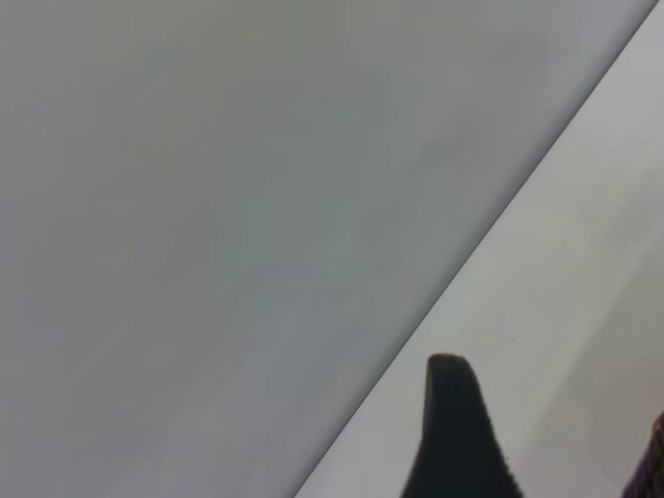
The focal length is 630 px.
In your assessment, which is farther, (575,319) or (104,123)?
(575,319)

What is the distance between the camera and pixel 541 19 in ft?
1.893

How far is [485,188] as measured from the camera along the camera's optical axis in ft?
2.056

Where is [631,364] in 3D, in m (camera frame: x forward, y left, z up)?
(0.535, -0.243, -0.090)

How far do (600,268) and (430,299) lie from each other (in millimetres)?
161

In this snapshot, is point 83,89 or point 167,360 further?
point 167,360

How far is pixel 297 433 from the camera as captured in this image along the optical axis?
0.605 m

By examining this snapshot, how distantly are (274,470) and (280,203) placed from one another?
10.78 inches

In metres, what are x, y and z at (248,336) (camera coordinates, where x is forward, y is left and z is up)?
(0.518, 0.074, -0.065)

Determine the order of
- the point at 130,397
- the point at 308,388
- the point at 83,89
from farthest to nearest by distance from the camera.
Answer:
the point at 308,388
the point at 130,397
the point at 83,89

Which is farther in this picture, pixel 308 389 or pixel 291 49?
pixel 308 389

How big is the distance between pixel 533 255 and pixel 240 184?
1.029 ft

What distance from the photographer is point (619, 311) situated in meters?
0.559

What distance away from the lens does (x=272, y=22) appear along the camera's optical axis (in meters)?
0.412

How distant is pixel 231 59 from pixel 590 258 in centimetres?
37.7

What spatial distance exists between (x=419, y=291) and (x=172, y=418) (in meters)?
0.264

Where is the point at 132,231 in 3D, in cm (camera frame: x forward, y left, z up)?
(42.2, 13.7, 1.6)

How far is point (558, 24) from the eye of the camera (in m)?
0.596

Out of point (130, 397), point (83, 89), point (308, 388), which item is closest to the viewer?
point (83, 89)

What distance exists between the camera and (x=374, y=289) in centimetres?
58.8

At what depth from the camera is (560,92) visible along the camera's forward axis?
0.640 meters

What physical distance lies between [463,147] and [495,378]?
0.698ft

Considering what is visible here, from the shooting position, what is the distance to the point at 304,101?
456 mm
